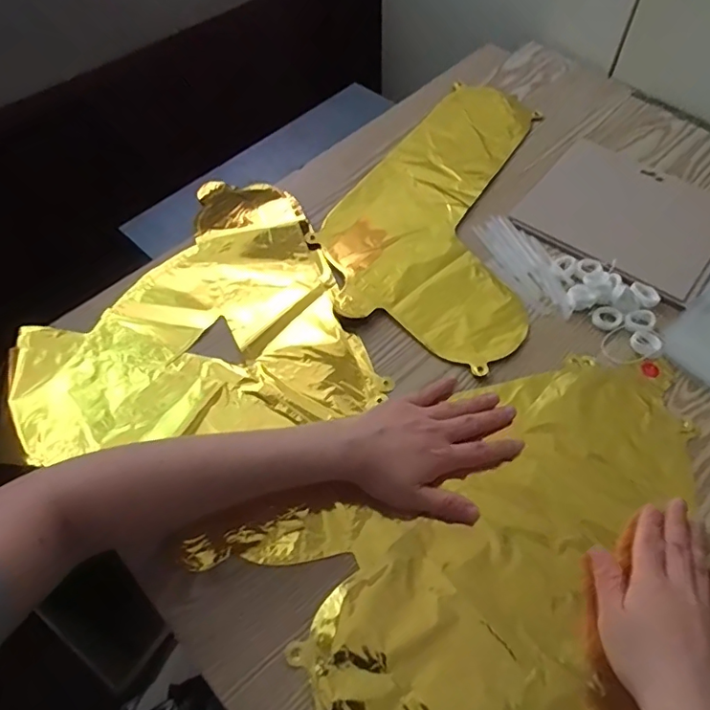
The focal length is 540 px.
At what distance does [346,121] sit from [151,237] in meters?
0.307

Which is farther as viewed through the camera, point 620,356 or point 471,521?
point 620,356

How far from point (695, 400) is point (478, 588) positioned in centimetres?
25.8

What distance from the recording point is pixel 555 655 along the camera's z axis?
1.206 ft

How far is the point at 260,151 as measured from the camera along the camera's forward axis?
0.712 metres

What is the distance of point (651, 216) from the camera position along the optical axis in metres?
0.611

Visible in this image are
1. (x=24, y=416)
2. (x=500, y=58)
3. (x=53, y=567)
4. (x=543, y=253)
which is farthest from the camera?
(x=500, y=58)

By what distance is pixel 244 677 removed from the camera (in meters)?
0.366

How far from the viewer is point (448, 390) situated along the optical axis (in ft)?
1.558

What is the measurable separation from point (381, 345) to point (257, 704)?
0.300 meters

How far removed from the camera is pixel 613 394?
473mm

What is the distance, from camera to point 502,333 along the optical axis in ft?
1.673

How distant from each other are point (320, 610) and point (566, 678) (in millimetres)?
173

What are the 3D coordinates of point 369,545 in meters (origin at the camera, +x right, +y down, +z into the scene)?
(0.011, 0.145, 0.409)

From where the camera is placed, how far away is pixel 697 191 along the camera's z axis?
61.3 cm

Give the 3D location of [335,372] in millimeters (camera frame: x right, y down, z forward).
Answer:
(-18, 16, 493)

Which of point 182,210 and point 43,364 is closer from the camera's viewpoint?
point 43,364

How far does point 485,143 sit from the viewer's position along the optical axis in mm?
657

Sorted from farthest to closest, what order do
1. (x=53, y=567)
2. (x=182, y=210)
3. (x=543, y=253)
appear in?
1. (x=182, y=210)
2. (x=543, y=253)
3. (x=53, y=567)

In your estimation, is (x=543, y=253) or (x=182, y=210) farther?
(x=182, y=210)

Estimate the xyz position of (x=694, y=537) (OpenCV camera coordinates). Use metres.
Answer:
(0.249, 0.134, 0.394)

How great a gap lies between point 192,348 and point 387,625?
29.8cm

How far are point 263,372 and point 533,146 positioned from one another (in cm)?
44.0
